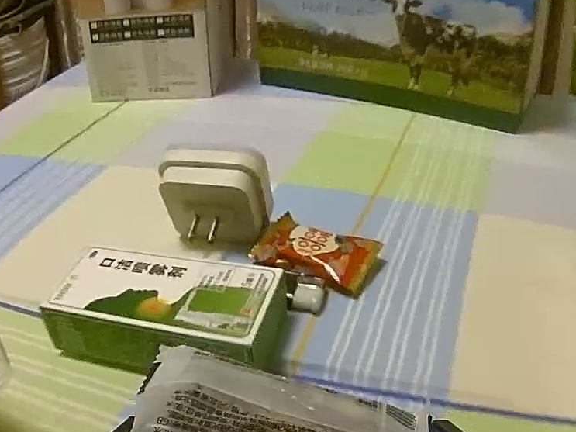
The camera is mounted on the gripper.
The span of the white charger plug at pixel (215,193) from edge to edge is 6.5 centimeters.
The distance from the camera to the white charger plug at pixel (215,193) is 32.3 centimeters.
